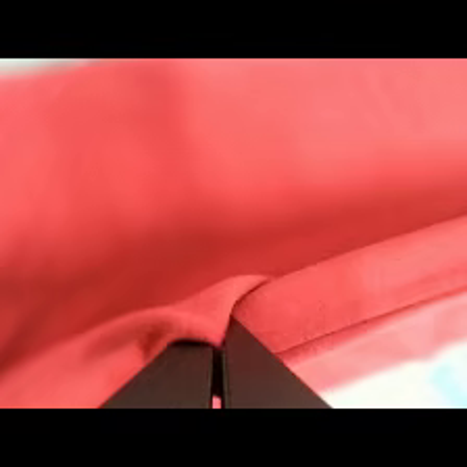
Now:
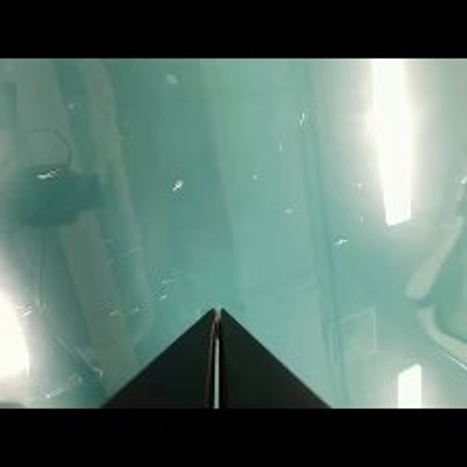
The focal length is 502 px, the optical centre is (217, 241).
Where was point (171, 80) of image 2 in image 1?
out of view
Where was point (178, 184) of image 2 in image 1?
out of view
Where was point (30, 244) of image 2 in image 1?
out of view
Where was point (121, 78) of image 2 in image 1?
out of view
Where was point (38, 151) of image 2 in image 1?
out of view
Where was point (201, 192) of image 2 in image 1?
out of view
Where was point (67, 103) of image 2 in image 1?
out of view
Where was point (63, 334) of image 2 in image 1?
out of view
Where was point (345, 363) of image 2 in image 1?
out of view
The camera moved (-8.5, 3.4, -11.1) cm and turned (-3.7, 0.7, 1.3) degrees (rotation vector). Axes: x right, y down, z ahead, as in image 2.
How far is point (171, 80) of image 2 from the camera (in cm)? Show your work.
Match in image 1: out of view, so can't triangulate
Depth ≈ 29.5 cm
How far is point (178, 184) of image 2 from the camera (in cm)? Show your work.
Match in image 1: out of view, so can't triangulate
Depth ≈ 31.2 cm
